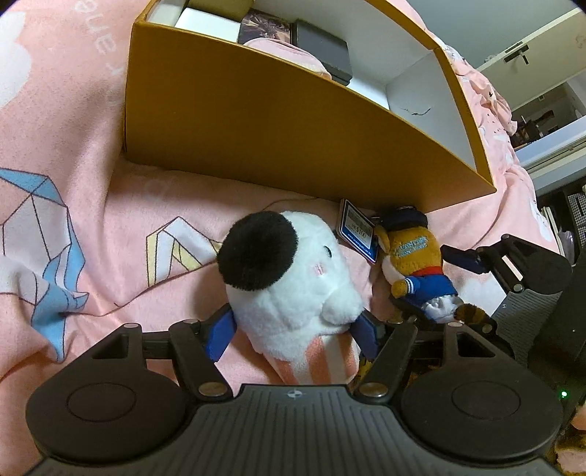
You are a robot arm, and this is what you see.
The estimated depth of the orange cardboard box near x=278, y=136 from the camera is 5.5 in.
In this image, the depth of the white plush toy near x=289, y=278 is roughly 4.7 in.
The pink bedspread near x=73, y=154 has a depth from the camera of 4.0 in.
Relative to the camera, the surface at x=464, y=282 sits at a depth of 9.6 in.
